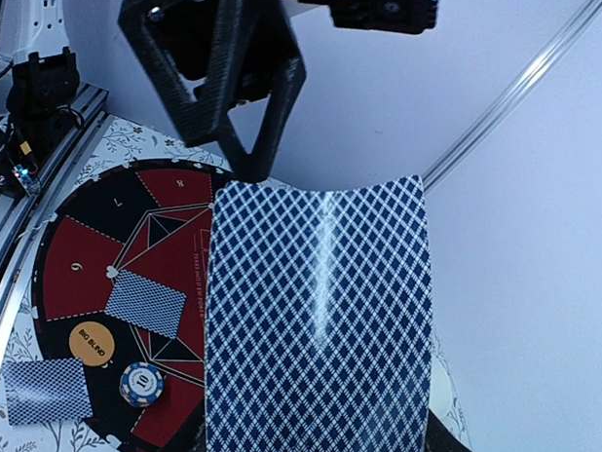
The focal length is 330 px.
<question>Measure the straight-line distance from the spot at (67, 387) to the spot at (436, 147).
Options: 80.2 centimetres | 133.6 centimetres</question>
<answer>80.2 centimetres</answer>
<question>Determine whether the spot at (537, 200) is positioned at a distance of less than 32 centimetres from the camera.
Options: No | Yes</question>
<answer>No</answer>
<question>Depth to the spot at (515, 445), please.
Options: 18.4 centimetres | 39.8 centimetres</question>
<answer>39.8 centimetres</answer>
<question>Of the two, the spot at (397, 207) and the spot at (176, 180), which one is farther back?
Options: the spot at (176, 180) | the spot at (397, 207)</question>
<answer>the spot at (176, 180)</answer>
